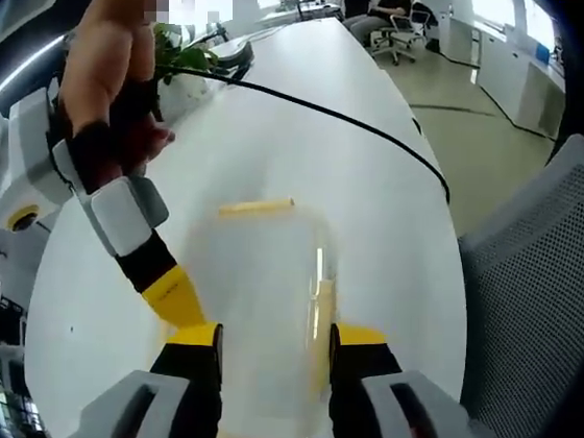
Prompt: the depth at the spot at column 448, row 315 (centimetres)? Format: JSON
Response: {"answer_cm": 15}

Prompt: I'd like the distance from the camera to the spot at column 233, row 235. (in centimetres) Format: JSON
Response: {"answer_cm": 25}

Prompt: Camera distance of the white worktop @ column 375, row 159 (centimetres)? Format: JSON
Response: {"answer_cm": 26}

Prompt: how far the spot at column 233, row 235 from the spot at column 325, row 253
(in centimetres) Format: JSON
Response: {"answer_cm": 11}

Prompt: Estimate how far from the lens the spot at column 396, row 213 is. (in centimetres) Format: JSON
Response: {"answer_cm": 22}

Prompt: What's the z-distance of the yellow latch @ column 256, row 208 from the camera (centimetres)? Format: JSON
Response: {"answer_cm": 26}

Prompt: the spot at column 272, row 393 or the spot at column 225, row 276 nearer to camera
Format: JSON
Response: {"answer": "spot at column 272, row 393"}

